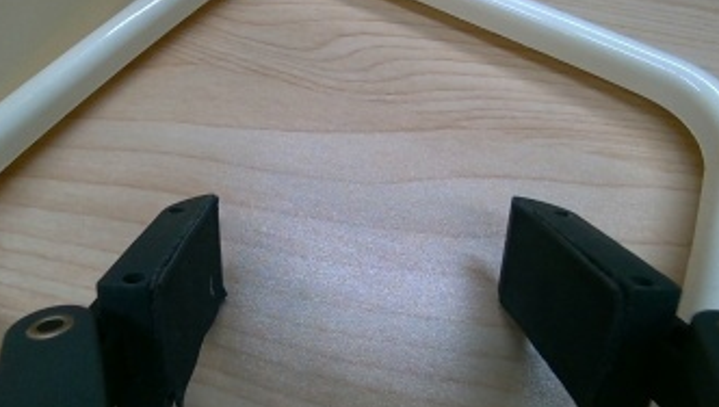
the glossy cream plastic handle @ column 514, row 11 depth from viewpoint ... 142 mm.
Euclidean distance point column 384, row 200 to the glossy cream plastic handle @ column 514, row 11 ... 73 mm.
extra depth of point column 434, row 72 over point column 332, row 349 ... 42 mm.
